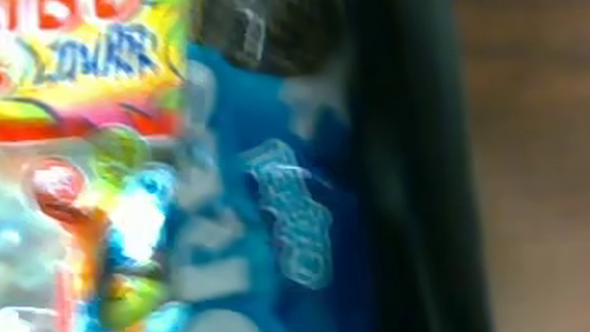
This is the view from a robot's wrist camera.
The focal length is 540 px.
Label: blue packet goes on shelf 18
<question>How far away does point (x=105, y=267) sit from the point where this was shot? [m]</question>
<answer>It's 0.148 m away.</answer>
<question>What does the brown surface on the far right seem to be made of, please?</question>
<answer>Wood, or something that looks like wood.</answer>
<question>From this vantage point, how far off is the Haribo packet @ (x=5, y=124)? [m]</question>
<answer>It's about 0.152 m away.</answer>
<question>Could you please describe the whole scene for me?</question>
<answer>This is a blurry close-up of colourful packets, with a yellow and red one on the left that has a see-through part showing brightly coloured pieces. Beside it is a blue packet with pale lettering. A black edge runs down the photo to the right of them, with a brown surface beyond it.</answer>
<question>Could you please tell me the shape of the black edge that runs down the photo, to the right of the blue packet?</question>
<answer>It is a long, nearly straight vertical band.</answer>
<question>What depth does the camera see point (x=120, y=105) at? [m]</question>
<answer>0.154 m or so.</answer>
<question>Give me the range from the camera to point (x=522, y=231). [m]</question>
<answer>The camera is 0.176 m from point (x=522, y=231).</answer>
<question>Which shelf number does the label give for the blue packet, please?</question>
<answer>Shelf 18</answer>
